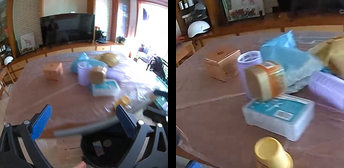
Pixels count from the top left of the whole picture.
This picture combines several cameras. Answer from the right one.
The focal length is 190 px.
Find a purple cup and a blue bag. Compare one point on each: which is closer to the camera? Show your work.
Purple cup: pixel (335, 91), depth ~ 24.1 cm
Blue bag: pixel (288, 58), depth ~ 29.4 cm
Compare the depths: 24.1 < 29.4
Answer: purple cup
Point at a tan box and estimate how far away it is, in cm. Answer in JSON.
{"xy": [222, 64], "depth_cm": 34.8}
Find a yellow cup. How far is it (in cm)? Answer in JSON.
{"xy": [273, 158], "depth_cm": 17.1}
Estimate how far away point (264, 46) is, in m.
0.32
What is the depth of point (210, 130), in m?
0.27
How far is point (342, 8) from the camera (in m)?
1.62
